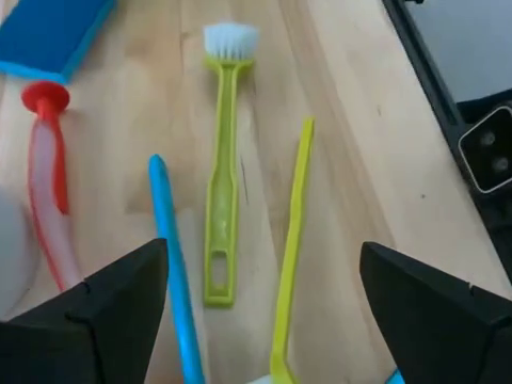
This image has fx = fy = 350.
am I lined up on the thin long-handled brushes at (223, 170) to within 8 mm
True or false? False.
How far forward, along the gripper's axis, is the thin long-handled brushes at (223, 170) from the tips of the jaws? 110 mm or so.
